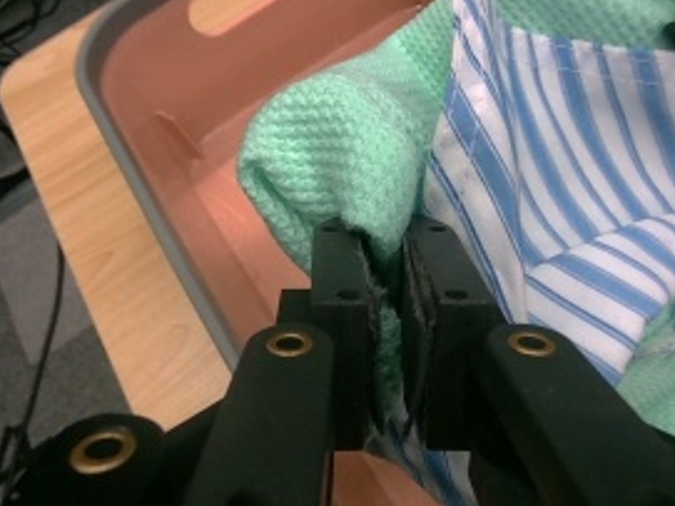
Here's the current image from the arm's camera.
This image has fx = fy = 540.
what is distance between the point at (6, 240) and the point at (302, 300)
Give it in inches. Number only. 51.5
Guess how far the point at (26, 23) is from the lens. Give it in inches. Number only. 58.7
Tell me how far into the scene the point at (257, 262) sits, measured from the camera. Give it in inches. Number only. 10.5
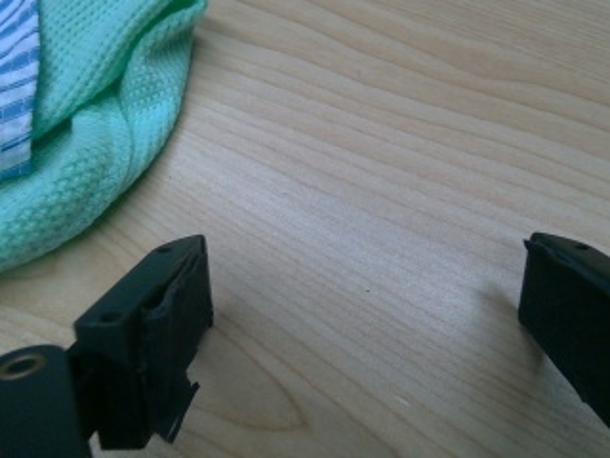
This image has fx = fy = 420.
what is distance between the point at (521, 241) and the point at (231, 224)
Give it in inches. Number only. 3.2
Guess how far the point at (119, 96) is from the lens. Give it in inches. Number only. 5.2
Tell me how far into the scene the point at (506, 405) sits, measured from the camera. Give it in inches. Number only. 3.7
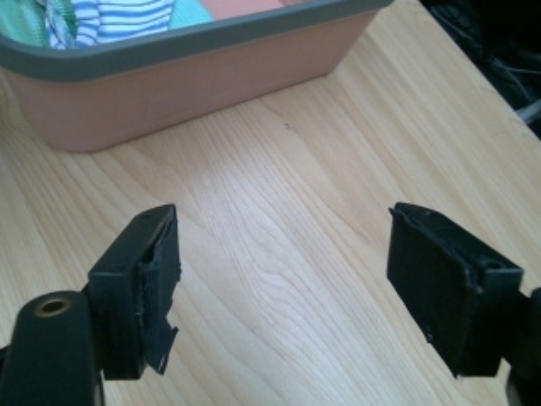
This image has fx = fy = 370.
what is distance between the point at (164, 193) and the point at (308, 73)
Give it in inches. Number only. 6.0
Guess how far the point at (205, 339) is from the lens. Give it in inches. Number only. 7.9
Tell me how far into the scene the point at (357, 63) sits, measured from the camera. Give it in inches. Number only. 13.4
